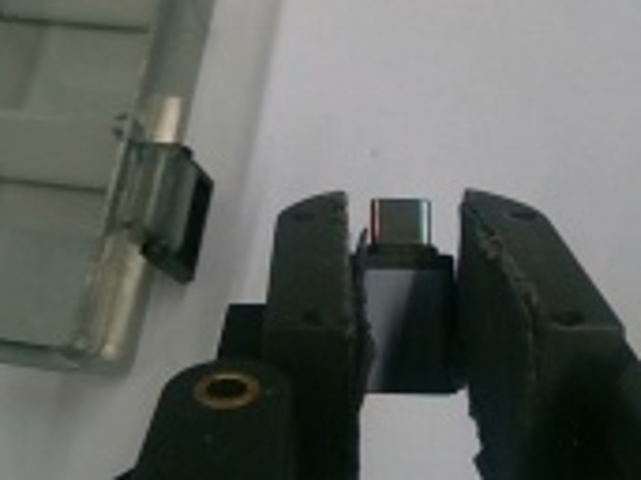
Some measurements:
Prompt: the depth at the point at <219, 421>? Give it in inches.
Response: About 2.6 inches.

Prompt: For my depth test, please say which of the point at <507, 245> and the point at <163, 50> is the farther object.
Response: The point at <163, 50>.

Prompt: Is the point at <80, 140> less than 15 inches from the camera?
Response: Yes.

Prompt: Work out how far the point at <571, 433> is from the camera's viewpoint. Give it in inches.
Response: About 3.0 inches.

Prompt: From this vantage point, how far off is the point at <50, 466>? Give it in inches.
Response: About 7.7 inches.

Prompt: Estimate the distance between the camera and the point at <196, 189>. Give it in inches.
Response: About 7.8 inches.

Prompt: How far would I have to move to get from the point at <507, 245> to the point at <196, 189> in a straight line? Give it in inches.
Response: About 4.8 inches.

